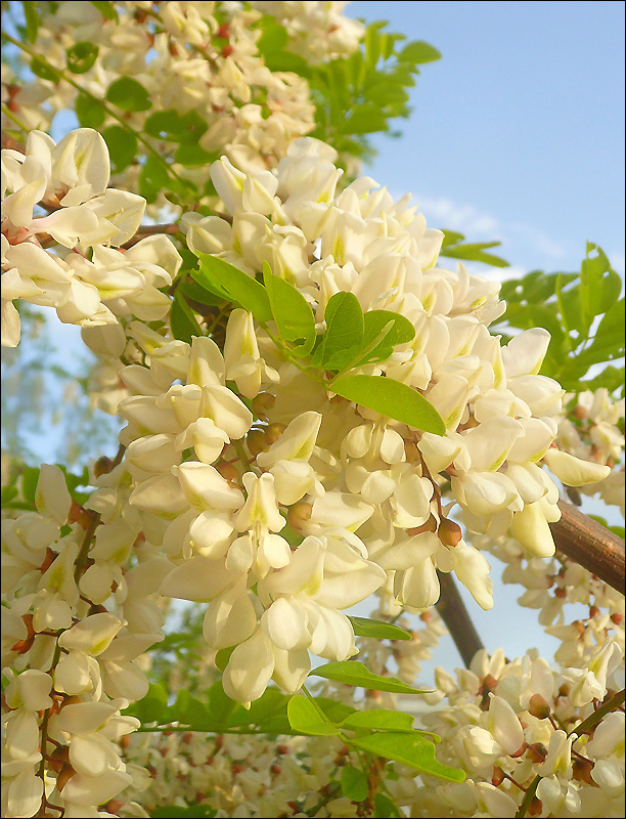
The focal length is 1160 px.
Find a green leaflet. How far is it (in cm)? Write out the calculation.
Location: (362, 677)
Edge pixels: (313, 669), (422, 692)
Size in the image = sqrt((422 - 313)**2 + (692 - 669)**2) = 111 px
Physical size ~ 2.6 cm
Distance = focal length * physical size / size in the image = 1160 * 2.6 / 111 = 27.2 cm
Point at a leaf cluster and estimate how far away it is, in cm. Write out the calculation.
Location: (314, 347)
Edge pixels: (193, 271), (443, 423)
Size in the image = sqrt((443 - 193)**2 + (423 - 271)**2) = 293 px
Physical size ~ 6.4 cm
Distance = focal length * physical size / size in the image = 1160 * 6.4 / 293 = 25.3 cm
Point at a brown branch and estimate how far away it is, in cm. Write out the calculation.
Location: (457, 618)
Edge pixels: (439, 571), (468, 666)
Size in the image = sqrt((468 - 439)**2 + (666 - 571)**2) = 99 px
Physical size ~ 3.9 cm
Distance = focal length * physical size / size in the image = 1160 * 3.9 / 99 = 45.7 cm
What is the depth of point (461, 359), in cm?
26.3
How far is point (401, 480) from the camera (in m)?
0.263
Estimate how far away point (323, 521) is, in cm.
25.6
